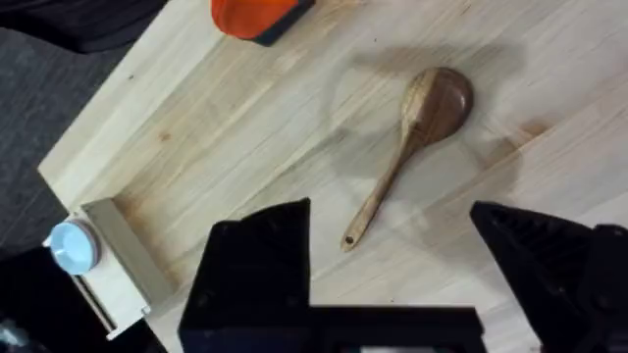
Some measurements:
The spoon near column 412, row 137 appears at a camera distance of 389 millimeters.
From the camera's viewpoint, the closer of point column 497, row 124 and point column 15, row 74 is point column 497, row 124.
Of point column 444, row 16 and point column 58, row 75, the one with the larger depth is point column 58, row 75.
